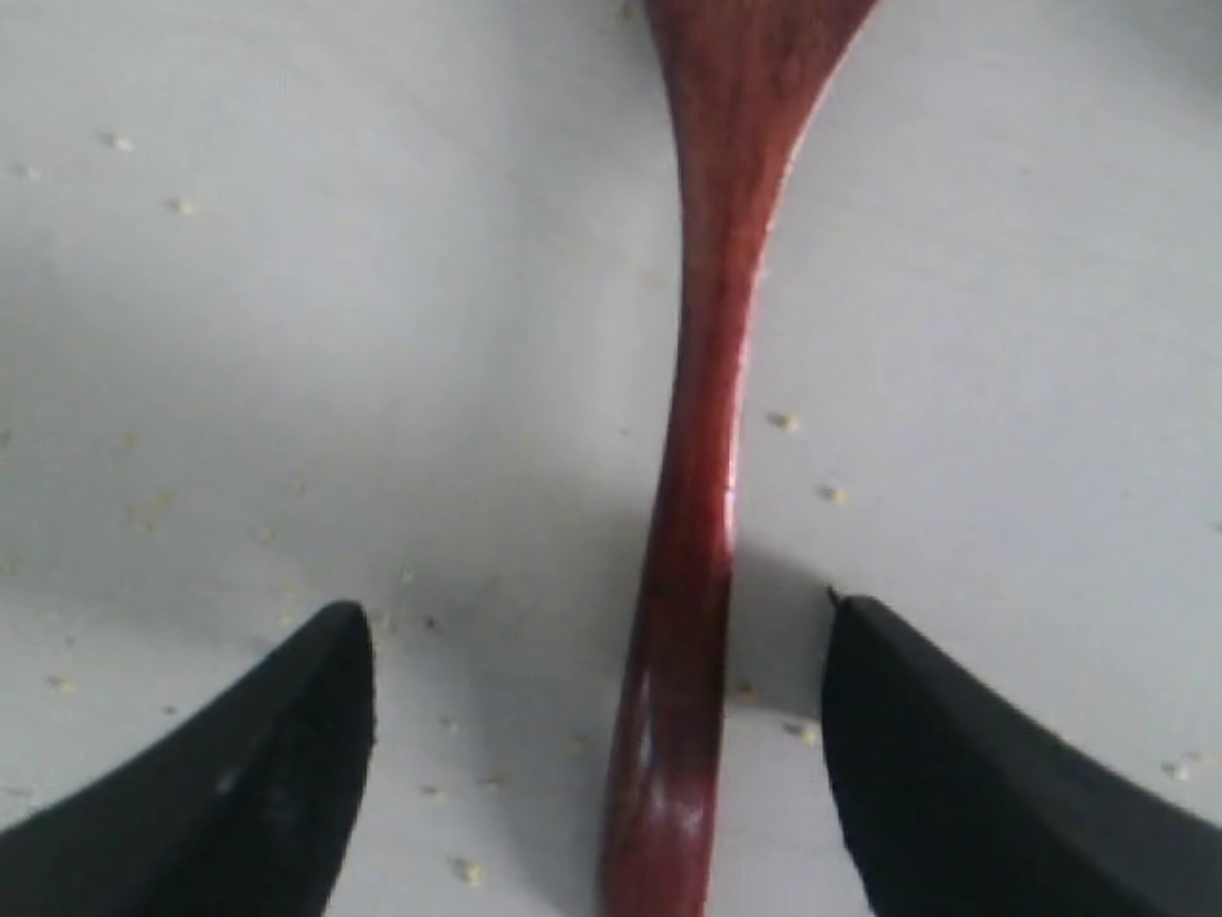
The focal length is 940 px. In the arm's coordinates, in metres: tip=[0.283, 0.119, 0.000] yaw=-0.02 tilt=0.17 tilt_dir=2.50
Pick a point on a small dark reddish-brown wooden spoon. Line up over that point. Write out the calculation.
Small dark reddish-brown wooden spoon: at (749, 65)
Spot straight below the gripper: (611, 634)
Gap right in the image ≈ 0.014 m
Gap up in the image ≈ 0.073 m
Image right, in the arm's axes = (cos(yaw), sin(yaw)) = (cos(-0.02), sin(-0.02)) = (1.000, -0.020)
Image up, in the arm's axes = (-sin(yaw), cos(yaw)) = (0.020, 1.000)
Move = gap right * image right + gap up * image up = 0.014 * (1.000, -0.020) + 0.073 * (0.020, 1.000) = (0.015, 0.073) m
New position = tip + move = (0.283, 0.119) + (0.015, 0.073) = (0.298, 0.192) m
Distance to move = sqrt(0.015^2 + 0.073^2) = 0.075 m
Lined up before the move (within 0.02 m)? 0.075 >= 0.02, so no
